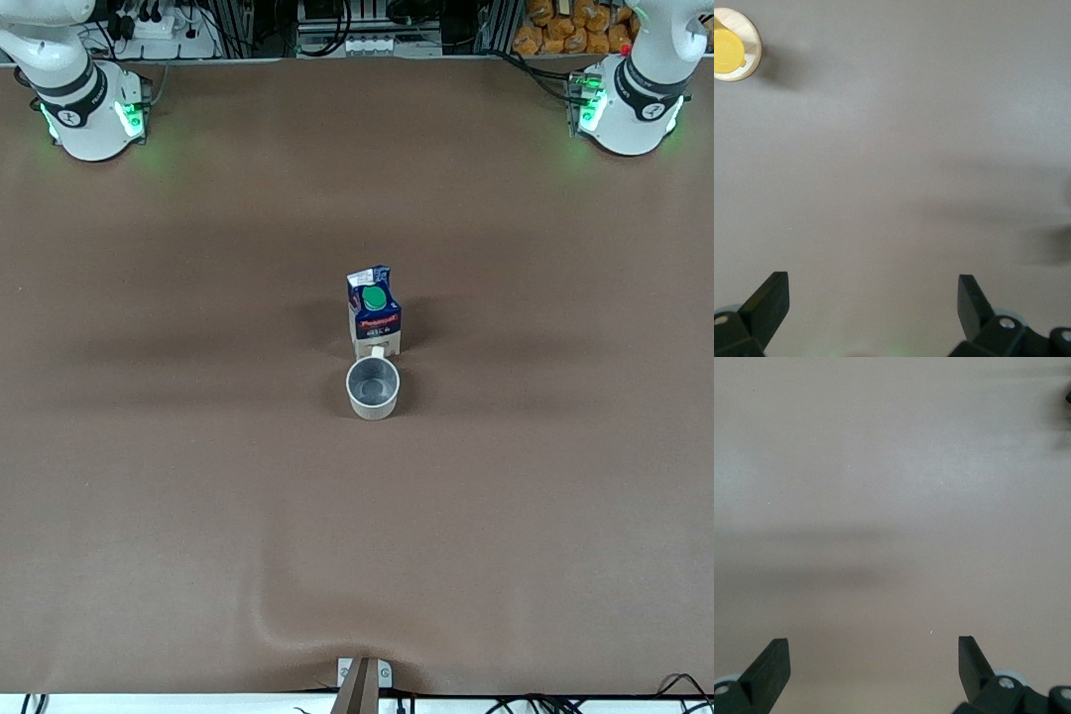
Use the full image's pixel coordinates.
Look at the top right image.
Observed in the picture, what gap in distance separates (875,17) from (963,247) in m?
0.497

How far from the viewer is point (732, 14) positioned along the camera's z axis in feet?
1.738

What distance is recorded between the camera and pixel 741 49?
434mm

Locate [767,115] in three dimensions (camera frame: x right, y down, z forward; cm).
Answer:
(-25.3, -12.7, 58.0)

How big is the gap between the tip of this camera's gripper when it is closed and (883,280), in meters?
0.505

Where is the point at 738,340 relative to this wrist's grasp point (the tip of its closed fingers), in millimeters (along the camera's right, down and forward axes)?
(-37, -14, -76)

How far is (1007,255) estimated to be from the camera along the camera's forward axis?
24.64 inches

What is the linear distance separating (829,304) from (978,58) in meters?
0.613

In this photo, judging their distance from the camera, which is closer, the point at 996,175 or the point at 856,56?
the point at 856,56

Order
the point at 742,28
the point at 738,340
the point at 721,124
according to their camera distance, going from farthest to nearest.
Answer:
1. the point at 721,124
2. the point at 742,28
3. the point at 738,340

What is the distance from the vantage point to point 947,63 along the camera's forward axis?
1.826 ft

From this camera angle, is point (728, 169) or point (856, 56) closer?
point (856, 56)

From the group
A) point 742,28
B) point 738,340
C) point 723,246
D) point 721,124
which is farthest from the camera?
point 723,246

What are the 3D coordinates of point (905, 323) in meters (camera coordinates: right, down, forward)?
(0.030, 0.336, 0.660)

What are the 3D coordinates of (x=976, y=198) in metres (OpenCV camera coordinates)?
(0.177, 0.043, 0.604)

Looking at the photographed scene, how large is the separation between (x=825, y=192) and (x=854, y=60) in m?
0.272

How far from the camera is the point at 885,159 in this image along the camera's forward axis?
592 mm

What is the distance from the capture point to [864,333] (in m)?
0.666

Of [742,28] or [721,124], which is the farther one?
[721,124]

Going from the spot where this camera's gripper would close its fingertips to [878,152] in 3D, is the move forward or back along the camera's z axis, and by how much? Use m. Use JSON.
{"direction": "forward", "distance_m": 0.426}

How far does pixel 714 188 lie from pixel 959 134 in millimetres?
524

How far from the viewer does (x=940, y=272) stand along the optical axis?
2.085 feet

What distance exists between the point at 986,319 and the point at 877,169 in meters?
0.494

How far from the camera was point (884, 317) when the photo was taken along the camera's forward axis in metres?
0.658

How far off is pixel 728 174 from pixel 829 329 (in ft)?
1.366

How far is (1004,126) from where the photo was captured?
57.7 cm

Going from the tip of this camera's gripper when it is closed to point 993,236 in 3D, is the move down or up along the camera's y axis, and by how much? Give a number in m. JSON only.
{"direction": "down", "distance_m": 0.060}
